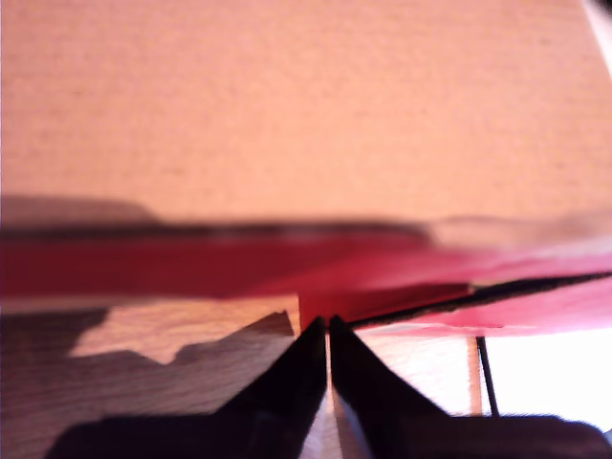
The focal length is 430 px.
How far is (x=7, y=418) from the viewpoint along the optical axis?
4.01 inches

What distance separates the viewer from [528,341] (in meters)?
0.28

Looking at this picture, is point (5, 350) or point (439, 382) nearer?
point (5, 350)

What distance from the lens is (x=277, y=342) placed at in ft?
0.52

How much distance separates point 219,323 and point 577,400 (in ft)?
0.90

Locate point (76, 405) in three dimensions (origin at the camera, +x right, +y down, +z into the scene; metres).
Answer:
(-0.062, 0.043, 0.112)

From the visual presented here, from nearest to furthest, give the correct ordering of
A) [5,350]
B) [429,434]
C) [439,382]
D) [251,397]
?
[429,434]
[251,397]
[5,350]
[439,382]

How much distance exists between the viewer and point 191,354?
0.14 metres

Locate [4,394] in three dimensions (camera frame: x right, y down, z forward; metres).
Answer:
(-0.074, 0.037, 0.103)

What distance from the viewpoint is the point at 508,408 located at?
0.24 metres

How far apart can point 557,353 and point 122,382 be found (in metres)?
0.29

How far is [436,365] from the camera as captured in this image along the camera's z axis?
21.2 cm

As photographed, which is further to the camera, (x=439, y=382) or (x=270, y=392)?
(x=439, y=382)

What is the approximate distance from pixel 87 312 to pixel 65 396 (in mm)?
22

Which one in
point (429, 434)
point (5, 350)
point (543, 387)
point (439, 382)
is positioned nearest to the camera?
point (429, 434)

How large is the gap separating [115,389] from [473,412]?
174mm

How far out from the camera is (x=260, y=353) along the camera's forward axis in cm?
15.1

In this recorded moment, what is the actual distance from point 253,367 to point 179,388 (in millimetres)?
27

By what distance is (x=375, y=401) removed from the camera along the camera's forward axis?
8.2cm

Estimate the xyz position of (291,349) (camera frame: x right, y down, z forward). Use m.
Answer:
(-0.006, 0.027, 0.106)

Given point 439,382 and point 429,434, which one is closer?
point 429,434

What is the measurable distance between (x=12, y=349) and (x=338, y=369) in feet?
0.26

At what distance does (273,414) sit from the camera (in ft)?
0.26
